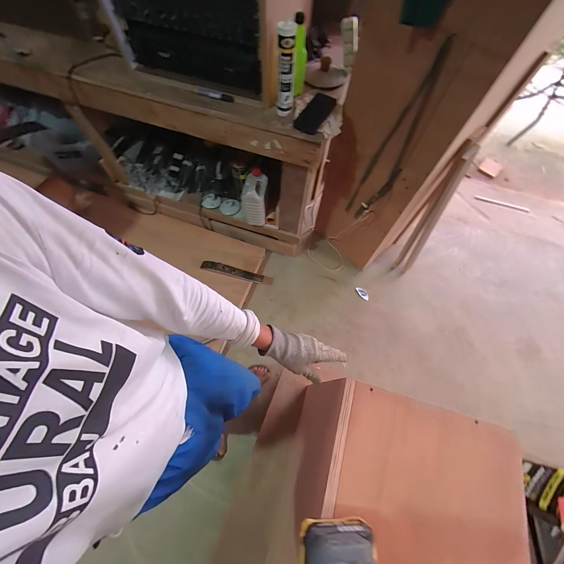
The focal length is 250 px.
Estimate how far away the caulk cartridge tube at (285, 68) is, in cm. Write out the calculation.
Edges: (286, 21), (286, 116)
Physical size ≈ 27.8 cm
Size in the image = 116 − 21 = 95 px
Distance from the camera = focal length × physical size ÷ size in the image = 250 × 27.8 ÷ 95 = 73.2 cm
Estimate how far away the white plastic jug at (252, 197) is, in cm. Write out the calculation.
Edges: (255, 167), (252, 225)
Physical size ≈ 29.5 cm
Size in the image = √((255 − 252)² + (225 − 167)²) = 58 px
Distance from the camera = focal length × physical size ÷ size in the image = 250 × 29.5 ÷ 58 = 127.2 cm
